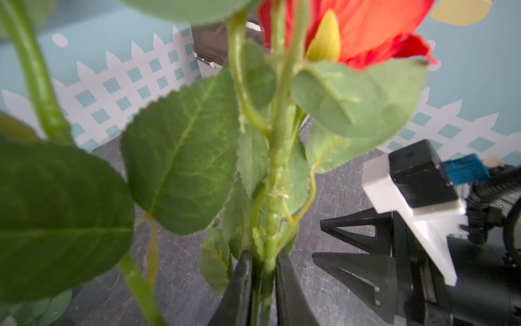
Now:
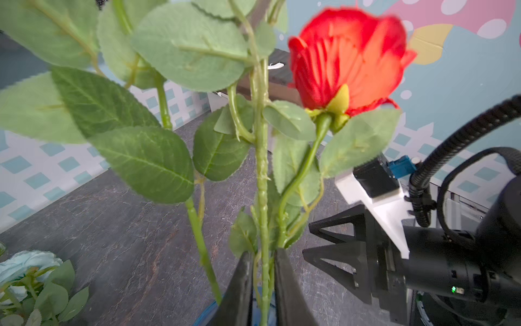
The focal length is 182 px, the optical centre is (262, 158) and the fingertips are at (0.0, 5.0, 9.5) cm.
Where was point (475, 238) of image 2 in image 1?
out of view
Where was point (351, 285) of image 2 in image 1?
[371, 301]
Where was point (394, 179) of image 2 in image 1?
[452, 187]
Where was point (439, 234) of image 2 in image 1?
[498, 255]
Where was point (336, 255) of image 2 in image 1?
[355, 268]
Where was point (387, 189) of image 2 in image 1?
[439, 200]
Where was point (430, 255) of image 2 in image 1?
[486, 283]
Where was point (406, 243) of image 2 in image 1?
[453, 266]
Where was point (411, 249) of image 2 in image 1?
[460, 274]
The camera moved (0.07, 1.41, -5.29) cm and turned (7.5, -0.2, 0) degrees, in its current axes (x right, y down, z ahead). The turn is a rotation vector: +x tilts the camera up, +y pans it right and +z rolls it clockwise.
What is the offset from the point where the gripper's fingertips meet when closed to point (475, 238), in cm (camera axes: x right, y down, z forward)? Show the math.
Same point in image 1: out of view, so can't triangulate
Depth ≈ 16.4 cm
Right of the camera ≈ 19.2 cm
Down from the camera ≈ 6.9 cm
From the fingertips = (right, down, depth) − fingertips = (19.2, 6.9, 16.4) − (0.0, 5.0, 9.5) = (19.2, 1.9, 6.9) cm
Between the fingers? no
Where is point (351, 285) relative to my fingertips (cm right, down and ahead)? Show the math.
Same point in image 1: (371, 301)
Lens distortion: small
With the camera's turn undone = (371, 301) rotated by (-7.5, 0.2, 0) degrees = (386, 345)
Parallax in y = 345 − 285 = 60 px
Pixels from centre = 345 − 158 = 187 px
Depth = (focal length × move down − pixels from centre × move ahead) / parallax = (182 × 1.41 − 187 × (-5.29)) / 60 = (256.62 − (-989.23)) / 60 = 1245.85 / 60 = 20.8 cm
Right of the camera ≈ 10.1 cm
Down from the camera ≈ 13.6 cm
From the fingertips = (right, down, depth) − fingertips = (10.1, 13.6, 20.8) − (0.0, 5.0, 9.5) = (10.1, 8.6, 11.3) cm
Between the fingers? no
